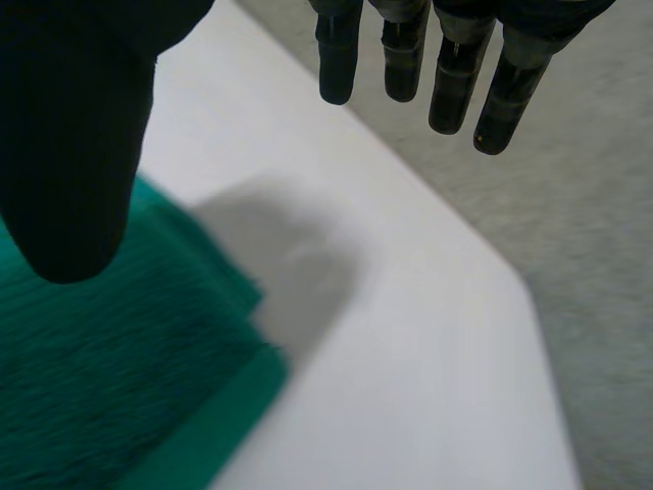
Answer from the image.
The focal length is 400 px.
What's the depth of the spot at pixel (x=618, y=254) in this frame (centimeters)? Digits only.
49.6
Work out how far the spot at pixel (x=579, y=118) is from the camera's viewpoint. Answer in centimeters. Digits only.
45.5
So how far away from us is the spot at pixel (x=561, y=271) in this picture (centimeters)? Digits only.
52.5
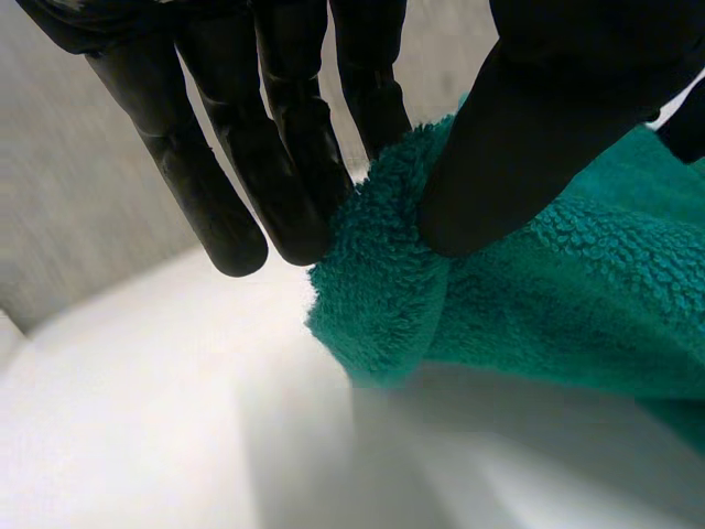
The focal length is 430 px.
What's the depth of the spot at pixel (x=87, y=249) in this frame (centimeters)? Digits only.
64.1
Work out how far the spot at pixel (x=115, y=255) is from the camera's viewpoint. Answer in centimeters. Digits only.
65.7
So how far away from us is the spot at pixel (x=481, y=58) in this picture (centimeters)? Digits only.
75.3
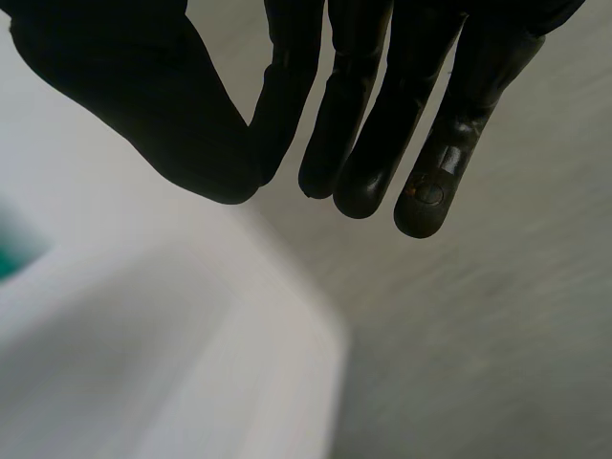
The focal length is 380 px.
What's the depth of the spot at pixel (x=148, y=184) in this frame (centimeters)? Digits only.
49.6
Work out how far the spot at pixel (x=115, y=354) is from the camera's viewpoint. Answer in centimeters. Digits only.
32.5
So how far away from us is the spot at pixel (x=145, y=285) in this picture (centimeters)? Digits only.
39.5
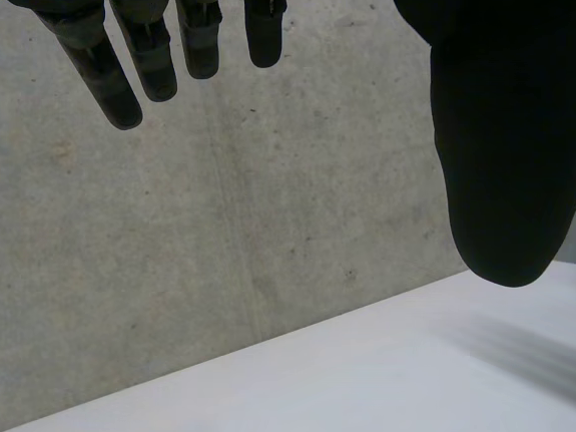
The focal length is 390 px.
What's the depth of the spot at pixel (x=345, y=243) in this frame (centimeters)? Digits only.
79.8
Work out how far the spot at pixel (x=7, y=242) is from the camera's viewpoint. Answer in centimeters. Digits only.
59.0
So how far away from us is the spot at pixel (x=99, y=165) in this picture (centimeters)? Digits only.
63.0
